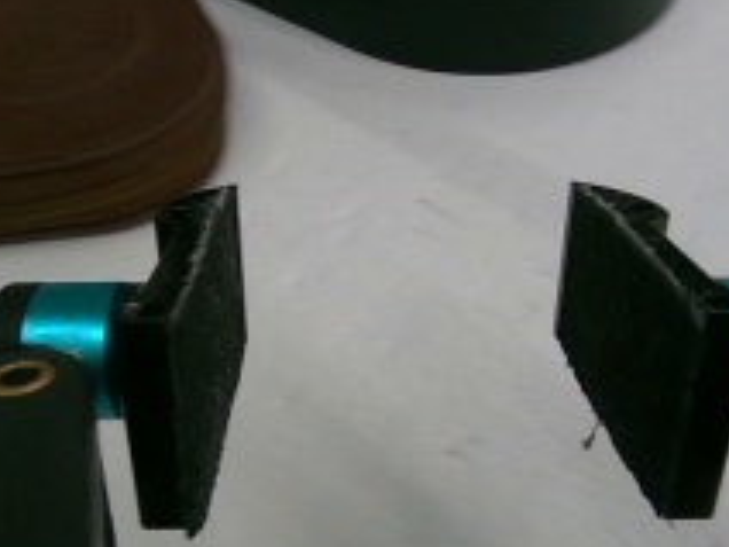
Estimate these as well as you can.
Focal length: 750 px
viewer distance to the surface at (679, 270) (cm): 8.3
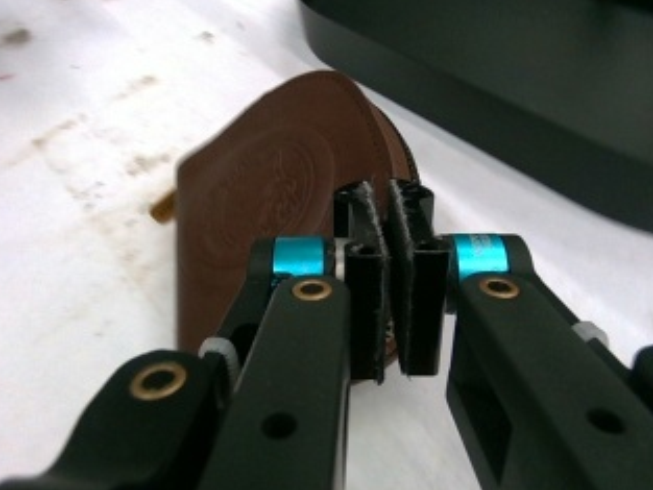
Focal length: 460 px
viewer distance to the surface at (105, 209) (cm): 20.9
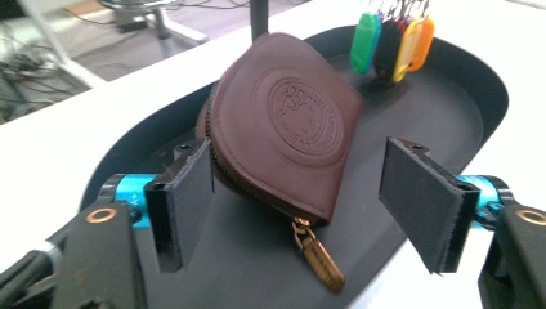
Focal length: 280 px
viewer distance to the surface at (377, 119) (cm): 21.6
